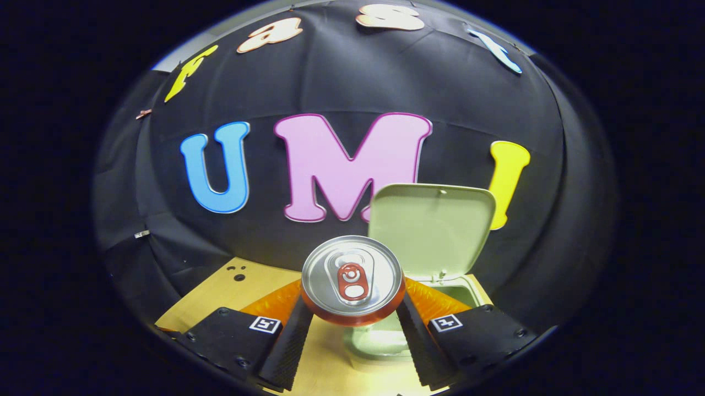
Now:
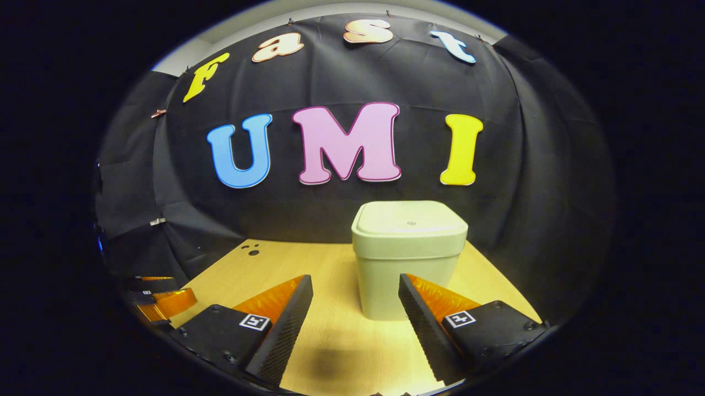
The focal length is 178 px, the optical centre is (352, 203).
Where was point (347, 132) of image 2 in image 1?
[351, 155]
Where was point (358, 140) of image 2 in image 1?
[367, 169]
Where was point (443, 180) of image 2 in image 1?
hidden
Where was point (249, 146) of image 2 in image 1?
[223, 163]
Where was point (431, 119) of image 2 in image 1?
[472, 145]
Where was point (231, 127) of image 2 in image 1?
[204, 137]
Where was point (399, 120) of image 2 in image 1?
[430, 143]
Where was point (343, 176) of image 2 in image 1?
[343, 216]
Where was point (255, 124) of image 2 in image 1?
[230, 134]
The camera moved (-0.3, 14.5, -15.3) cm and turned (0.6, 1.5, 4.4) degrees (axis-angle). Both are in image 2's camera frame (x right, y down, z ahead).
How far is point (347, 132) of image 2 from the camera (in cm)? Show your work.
Same point in image 1: (351, 155)
Lens distortion: too large to triangulate
Depth ≈ 52.1 cm
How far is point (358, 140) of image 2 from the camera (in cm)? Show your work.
Same point in image 1: (367, 169)
Lens distortion: too large to triangulate
Depth ≈ 52.9 cm
